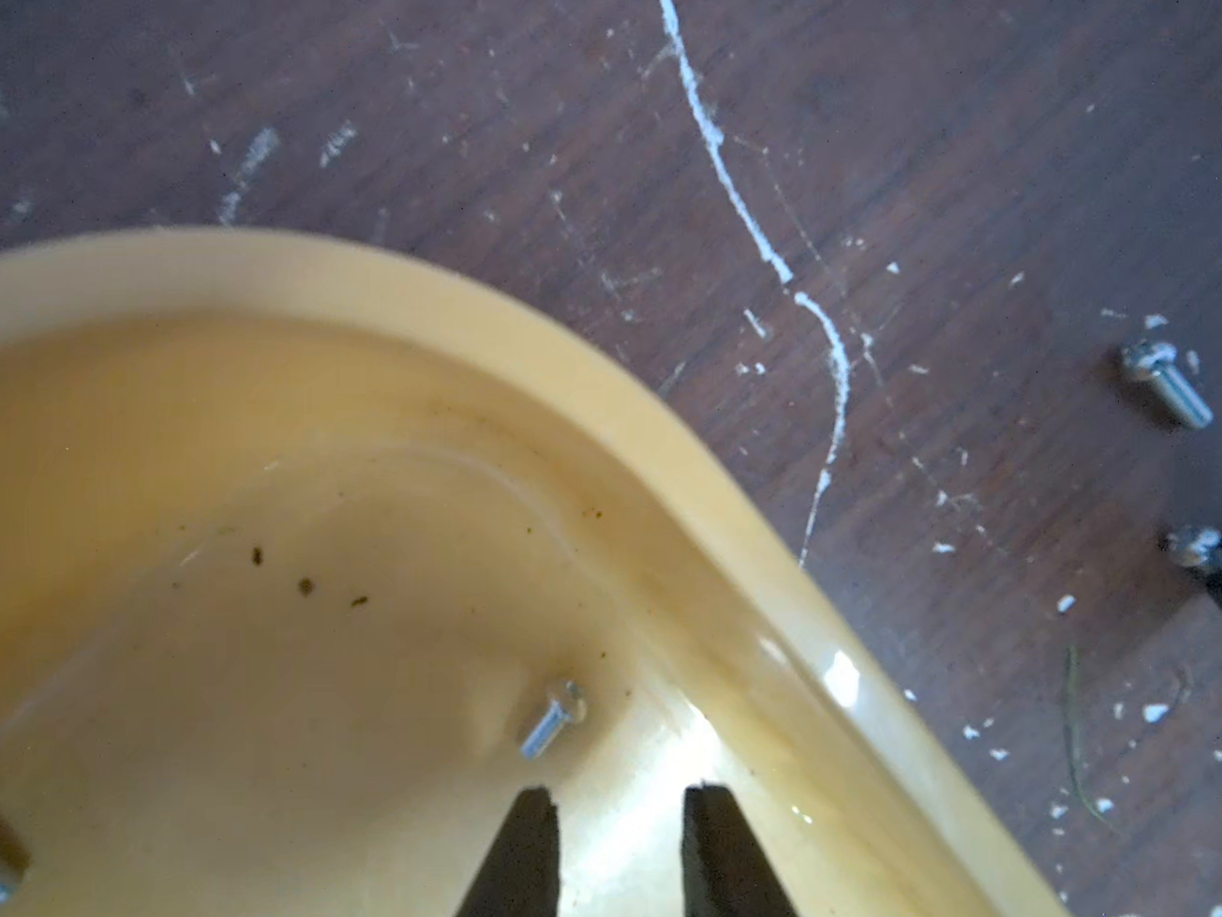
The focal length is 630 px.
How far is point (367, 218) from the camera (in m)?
0.108
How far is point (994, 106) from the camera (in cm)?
12.5
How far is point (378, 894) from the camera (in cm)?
11.3
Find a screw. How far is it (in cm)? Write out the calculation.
Pixel: (1152, 366)
Endpoints: (1138, 341), (1187, 426)
Span in the image = sqrt((1187 - 1138)^2 + (426 - 341)^2) = 98 px
True span: about 2.0 cm
Distance from the camera = focal length * true span / span in the image = 630 * 2.0 / 98 = 12.9 cm
